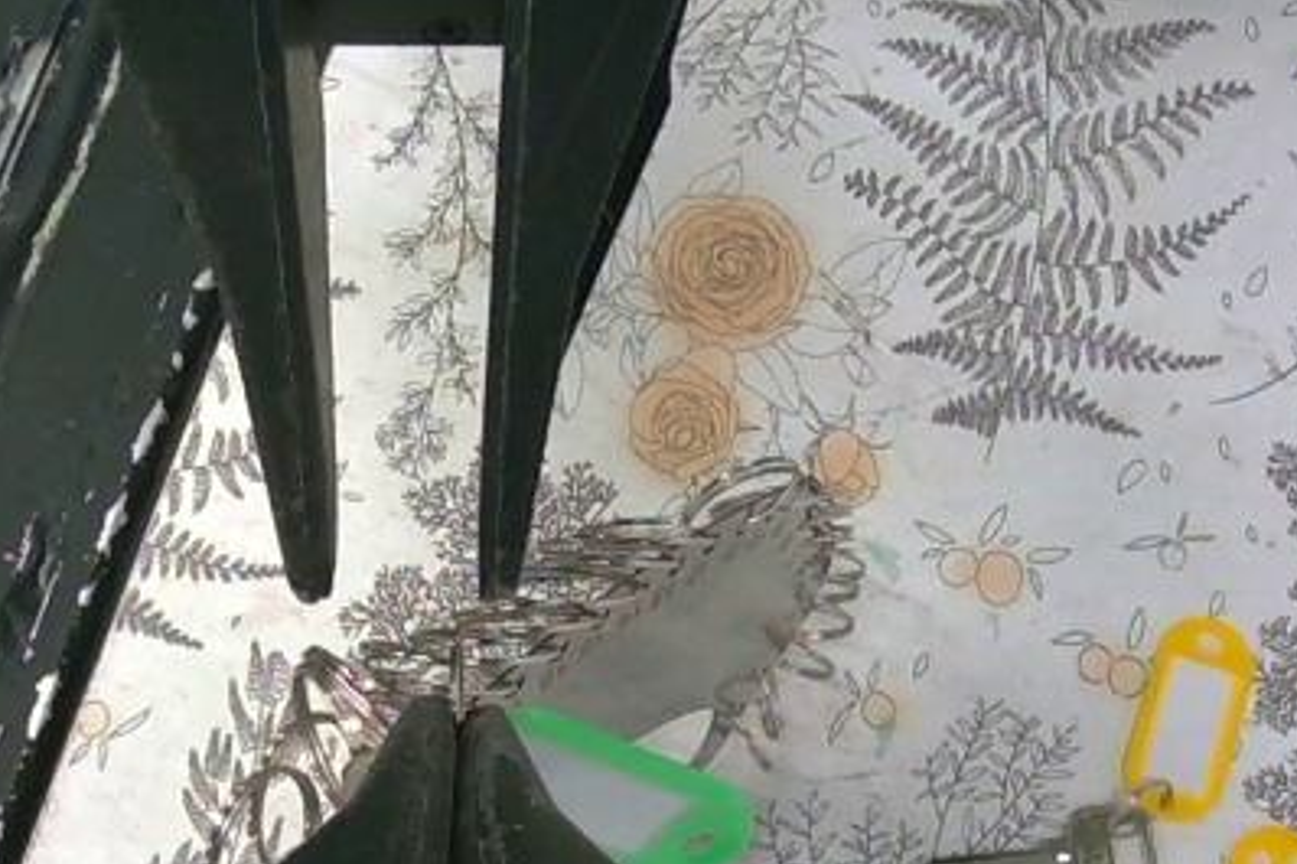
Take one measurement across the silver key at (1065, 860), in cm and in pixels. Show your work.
True span ≈ 5.0 cm
Edge pixels: (936, 860), (1155, 860)
Span in the image = 1155 − 936 = 219 px
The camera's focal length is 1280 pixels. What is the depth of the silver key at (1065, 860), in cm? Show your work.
Depth = focal length × true span ÷ span in the image = 1280 × 5.0 ÷ 219 = 29.2 cm
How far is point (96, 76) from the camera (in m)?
0.327
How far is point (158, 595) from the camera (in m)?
0.306
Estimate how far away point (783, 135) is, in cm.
31.9
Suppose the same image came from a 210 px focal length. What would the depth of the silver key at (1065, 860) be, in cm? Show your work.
Depth = focal length × true span ÷ span in the image = 210 × 5.0 ÷ 219 = 4.8 cm
